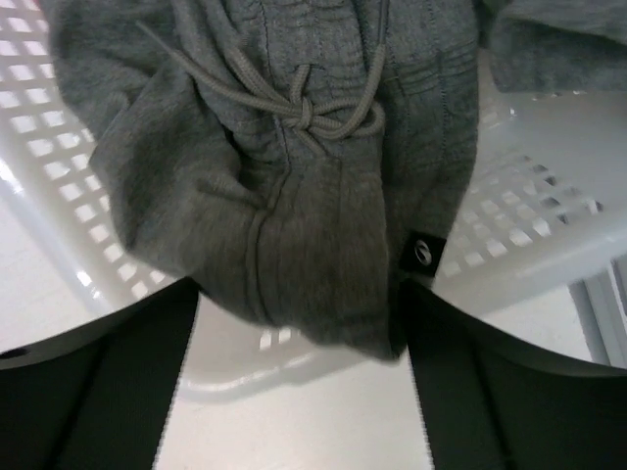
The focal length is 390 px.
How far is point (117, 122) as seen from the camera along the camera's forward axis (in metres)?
0.16

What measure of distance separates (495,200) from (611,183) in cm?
4.6

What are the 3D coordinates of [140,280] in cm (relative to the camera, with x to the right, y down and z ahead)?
(-8.1, 1.9, 17.9)

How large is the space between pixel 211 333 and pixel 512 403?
0.497ft

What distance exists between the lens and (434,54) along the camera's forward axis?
0.17 m

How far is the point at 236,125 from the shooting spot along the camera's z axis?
7.22 inches

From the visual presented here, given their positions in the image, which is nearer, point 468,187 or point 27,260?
point 468,187

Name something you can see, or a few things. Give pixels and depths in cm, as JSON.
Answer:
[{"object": "grey shorts", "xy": [295, 206], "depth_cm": 15.3}, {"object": "white slatted basket", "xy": [533, 230], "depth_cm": 16.3}, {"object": "small black label", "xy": [424, 252], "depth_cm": 15.9}]

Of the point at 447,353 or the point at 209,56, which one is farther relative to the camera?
the point at 209,56

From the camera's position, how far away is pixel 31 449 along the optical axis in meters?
0.07

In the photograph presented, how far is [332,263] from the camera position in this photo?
13.3cm

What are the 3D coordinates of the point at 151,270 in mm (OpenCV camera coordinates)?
(-79, 14, 185)

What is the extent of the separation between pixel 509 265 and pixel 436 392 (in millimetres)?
74

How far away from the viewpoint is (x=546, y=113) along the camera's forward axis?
0.653 ft

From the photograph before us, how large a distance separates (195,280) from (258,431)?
23.0 cm

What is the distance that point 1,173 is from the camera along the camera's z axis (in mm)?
148

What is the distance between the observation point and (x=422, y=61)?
169 millimetres

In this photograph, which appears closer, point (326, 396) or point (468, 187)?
point (468, 187)
